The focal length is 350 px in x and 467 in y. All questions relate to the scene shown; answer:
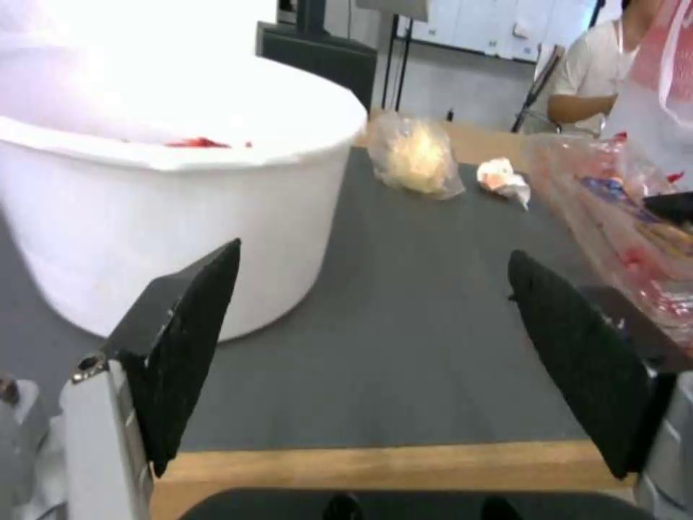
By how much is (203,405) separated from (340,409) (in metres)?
0.068

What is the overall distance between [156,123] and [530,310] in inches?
11.95

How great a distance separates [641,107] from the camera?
41.1 cm

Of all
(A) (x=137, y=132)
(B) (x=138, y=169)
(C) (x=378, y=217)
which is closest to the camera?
(B) (x=138, y=169)

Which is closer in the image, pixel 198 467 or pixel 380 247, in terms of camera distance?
pixel 198 467

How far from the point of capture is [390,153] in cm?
40.6

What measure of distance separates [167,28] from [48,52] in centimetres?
51.0

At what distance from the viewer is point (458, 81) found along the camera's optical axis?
10.202ft

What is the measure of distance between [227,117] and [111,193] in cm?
19.8

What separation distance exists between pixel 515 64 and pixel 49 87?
11.723 ft

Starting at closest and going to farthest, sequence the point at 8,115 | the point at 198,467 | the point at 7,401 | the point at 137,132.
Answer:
1. the point at 7,401
2. the point at 198,467
3. the point at 8,115
4. the point at 137,132

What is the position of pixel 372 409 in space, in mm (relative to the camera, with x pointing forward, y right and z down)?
(187, 14, 59)

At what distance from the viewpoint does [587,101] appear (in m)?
1.793

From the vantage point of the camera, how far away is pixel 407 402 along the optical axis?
0.640ft

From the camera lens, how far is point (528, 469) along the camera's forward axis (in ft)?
0.610

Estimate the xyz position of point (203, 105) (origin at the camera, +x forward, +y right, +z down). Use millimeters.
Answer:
(313, -129, -105)

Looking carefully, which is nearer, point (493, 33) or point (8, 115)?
point (8, 115)

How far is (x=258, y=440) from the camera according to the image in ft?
0.538

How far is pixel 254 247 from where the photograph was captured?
0.172 metres

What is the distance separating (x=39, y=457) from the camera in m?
0.068

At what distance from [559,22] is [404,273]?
350.5cm

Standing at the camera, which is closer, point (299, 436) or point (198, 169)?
point (198, 169)

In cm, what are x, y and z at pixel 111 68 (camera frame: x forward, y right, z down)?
(26.9, -18.3, -11.2)
